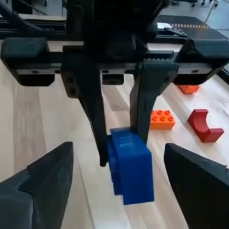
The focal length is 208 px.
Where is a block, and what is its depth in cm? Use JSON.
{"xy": [131, 166], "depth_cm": 12.2}
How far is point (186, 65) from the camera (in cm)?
18.0
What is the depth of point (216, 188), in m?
0.07
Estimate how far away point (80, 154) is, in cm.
31.5
